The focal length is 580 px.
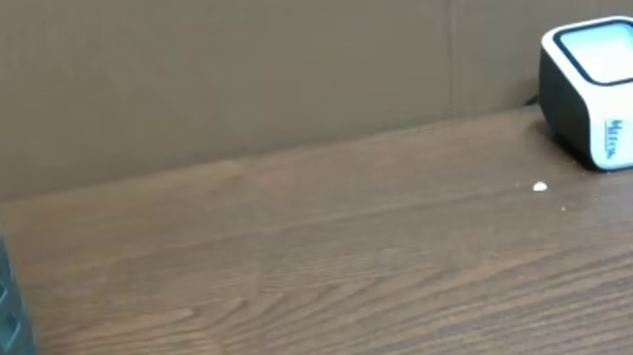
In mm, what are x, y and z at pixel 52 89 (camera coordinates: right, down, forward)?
(-280, -94, 593)

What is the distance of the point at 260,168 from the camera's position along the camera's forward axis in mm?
589

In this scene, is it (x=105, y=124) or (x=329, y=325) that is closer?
(x=329, y=325)

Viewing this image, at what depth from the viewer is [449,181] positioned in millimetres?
508

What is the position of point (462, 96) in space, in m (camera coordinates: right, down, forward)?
(0.150, -0.084, 0.627)

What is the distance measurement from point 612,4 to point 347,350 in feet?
1.509

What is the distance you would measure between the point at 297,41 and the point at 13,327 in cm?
39.9

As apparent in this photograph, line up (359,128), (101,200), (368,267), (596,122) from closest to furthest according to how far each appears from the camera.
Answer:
(368,267)
(596,122)
(101,200)
(359,128)

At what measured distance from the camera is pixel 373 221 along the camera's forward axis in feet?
1.539

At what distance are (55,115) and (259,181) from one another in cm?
23.9

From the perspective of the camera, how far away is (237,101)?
2.012 ft

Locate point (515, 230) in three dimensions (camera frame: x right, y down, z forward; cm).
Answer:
(14.3, 3.9, 42.9)

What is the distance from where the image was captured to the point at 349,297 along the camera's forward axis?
386mm

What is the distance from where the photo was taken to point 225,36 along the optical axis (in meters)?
0.585

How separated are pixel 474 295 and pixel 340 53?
0.314 metres

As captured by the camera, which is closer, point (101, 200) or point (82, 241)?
point (82, 241)

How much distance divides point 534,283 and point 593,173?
15.6 centimetres

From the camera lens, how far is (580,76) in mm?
489

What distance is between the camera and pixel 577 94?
482 millimetres

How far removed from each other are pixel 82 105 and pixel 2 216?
0.146 m

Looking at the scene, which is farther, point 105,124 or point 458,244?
point 105,124

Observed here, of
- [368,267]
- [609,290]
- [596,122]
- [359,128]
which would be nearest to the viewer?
[609,290]

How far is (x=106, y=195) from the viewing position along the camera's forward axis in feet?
1.939
